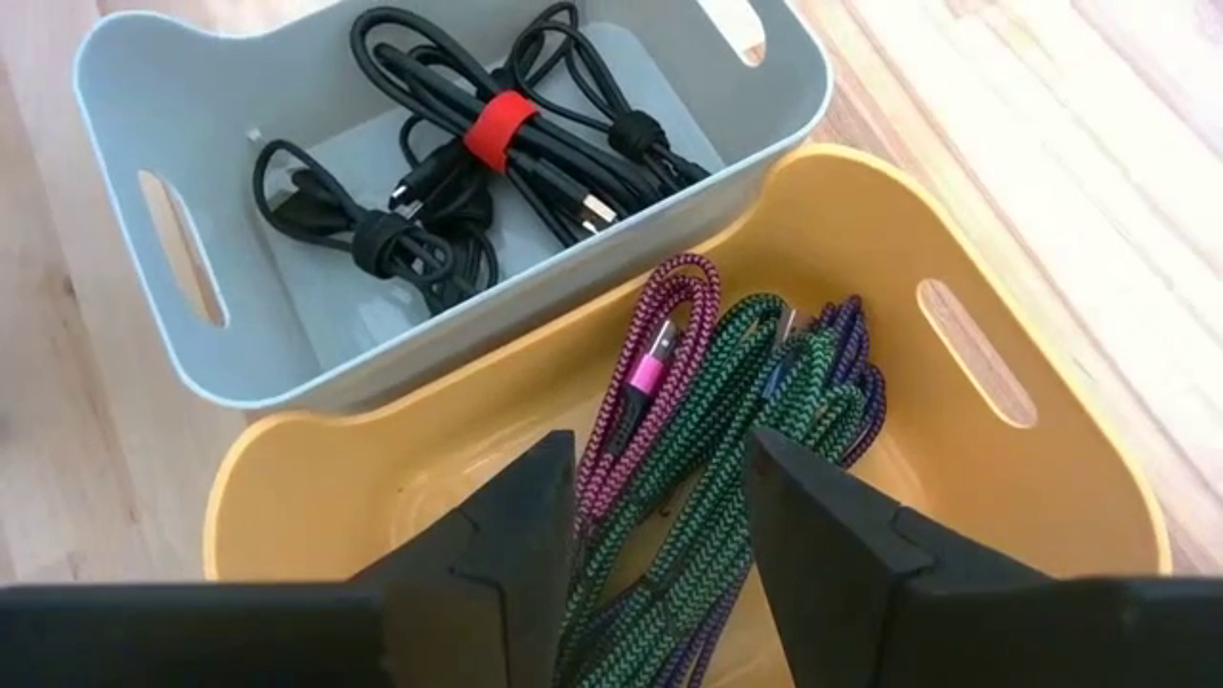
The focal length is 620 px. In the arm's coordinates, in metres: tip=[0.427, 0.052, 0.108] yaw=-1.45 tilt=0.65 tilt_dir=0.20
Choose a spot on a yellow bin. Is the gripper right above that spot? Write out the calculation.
Yellow bin: pixel (1071, 480)
Where the gripper would land: (657, 485)
Error right in the picture ≈ 0.105 m
Error up in the picture ≈ -0.001 m
Picture right, in the arm's axes = (cos(yaw), sin(yaw)) = (cos(-1.45), sin(-1.45)) = (0.121, -0.993)
Picture up, in the arm's axes = (-sin(yaw), cos(yaw)) = (0.993, 0.121)
Move = error right × picture right + error up × picture up = 0.105 × (0.121, -0.993) + (-0.001) × (0.993, 0.121) = (0.012, -0.104) m
New position = tip + move = (0.427, 0.052) + (0.012, -0.104) = (0.439, -0.052) m
Length of the move = √(0.012² + (-0.104)²) = 0.105 m
Lined up (within 0.02 m)? 0.105 ≥ 0.02, so no
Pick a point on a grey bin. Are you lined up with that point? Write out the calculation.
Grey bin: pixel (134, 79)
Where the gripper would land: (657, 485)
Error right in the picture ≈ -0.161 m
Error up in the picture ≈ 0.120 m
Picture right, in the arm's axes = (cos(yaw), sin(yaw)) = (cos(-1.45), sin(-1.45)) = (0.121, -0.993)
Picture up, in the arm's axes = (-sin(yaw), cos(yaw)) = (0.993, 0.121)
Move = error right × picture right + error up × picture up = -0.161 × (0.121, -0.993) + 0.120 × (0.993, 0.121) = (0.100, 0.174) m
New position = tip + move = (0.427, 0.052) + (0.100, 0.174) = (0.527, 0.226) m
Length of the move = √(0.100² + 0.174²) = 0.201 m
Lined up (within 0.02 m)? 0.201 ≥ 0.02, so no
